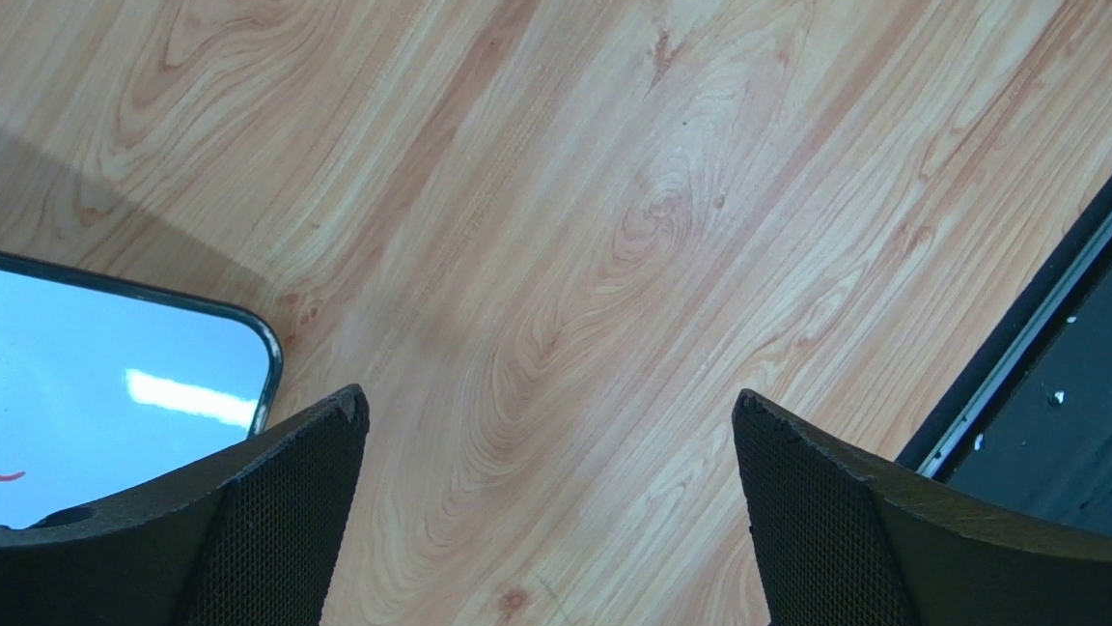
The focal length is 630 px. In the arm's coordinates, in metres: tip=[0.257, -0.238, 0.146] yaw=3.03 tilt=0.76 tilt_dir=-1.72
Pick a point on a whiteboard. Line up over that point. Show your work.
Whiteboard: at (71, 386)
Going straight down, the gripper lands at: (541, 327)
Offset right in the picture ≈ -0.169 m
Offset up in the picture ≈ -0.014 m
Picture right, in the arm's axes = (cos(yaw), sin(yaw)) = (cos(3.03), sin(3.03)) = (-0.994, 0.111)
Picture up, in the arm's axes = (-sin(yaw), cos(yaw)) = (-0.111, -0.994)
Move = offset right × picture right + offset up × picture up = -0.169 × (-0.994, 0.111) + (-0.014) × (-0.111, -0.994) = (0.170, -0.005) m
Target = tip + move = (0.257, -0.238) + (0.170, -0.005) = (0.427, -0.243) m
Distance to move = √(0.170² + (-0.005)²) = 0.170 m
Lined up to begin with (within 0.02 m)? 0.170 ≥ 0.02, so no
